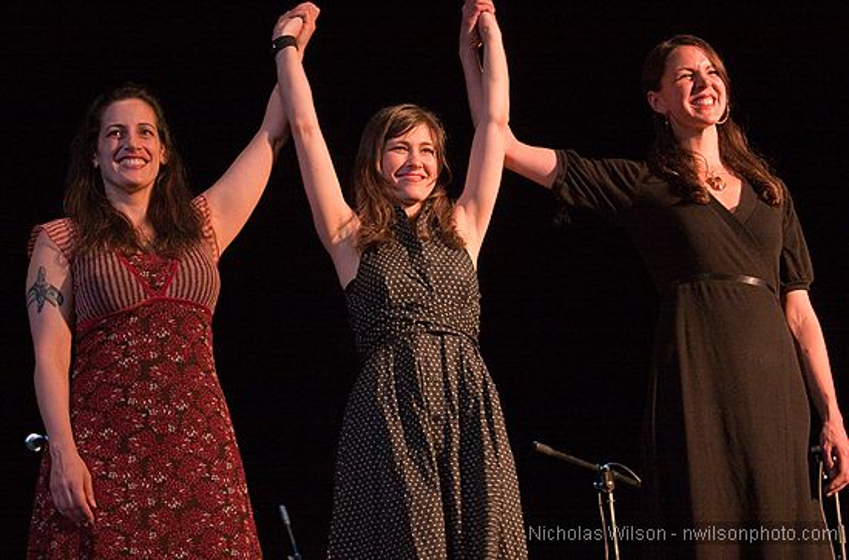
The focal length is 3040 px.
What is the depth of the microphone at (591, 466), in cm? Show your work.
Edge pixels: (533, 449), (640, 479)
Actual size parallel to the image plane ≈ 32.1 cm
Size in the image = sqrt((640 - 533)^2 + (479 - 449)^2) = 111 px
Distance = focal length * actual size / size in the image = 3040 * 32.1 / 111 = 879.1 cm
